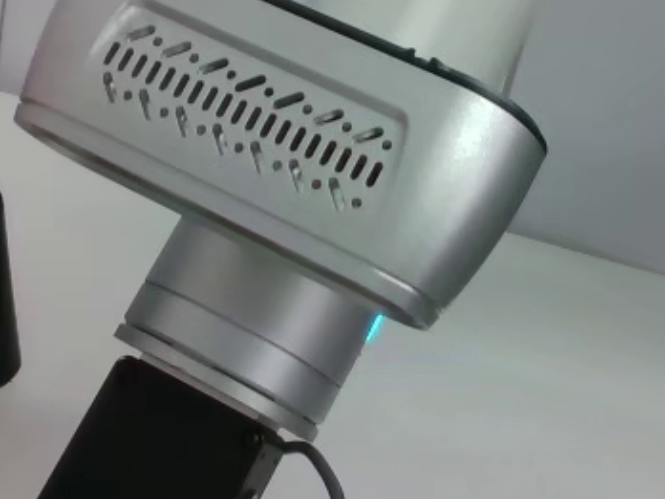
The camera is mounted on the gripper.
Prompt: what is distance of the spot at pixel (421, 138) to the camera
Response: 24.8 cm.

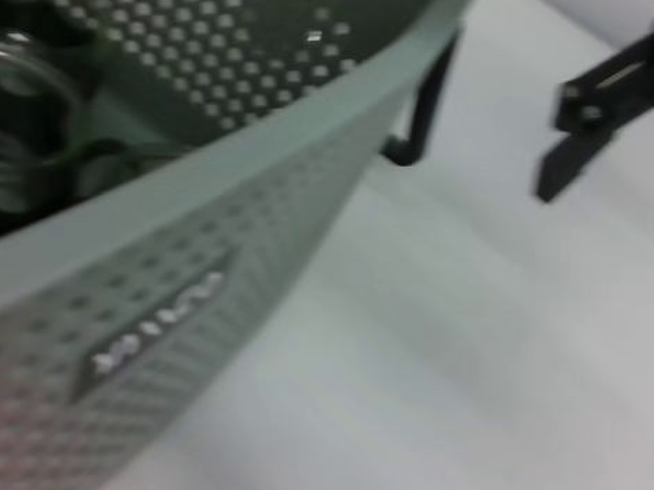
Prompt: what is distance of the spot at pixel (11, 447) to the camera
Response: 17.8 cm.

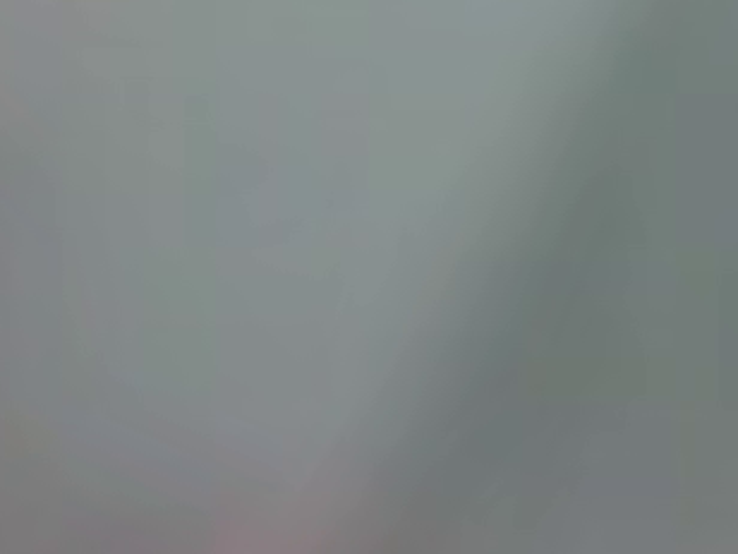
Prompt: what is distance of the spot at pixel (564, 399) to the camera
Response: 51.9 cm.

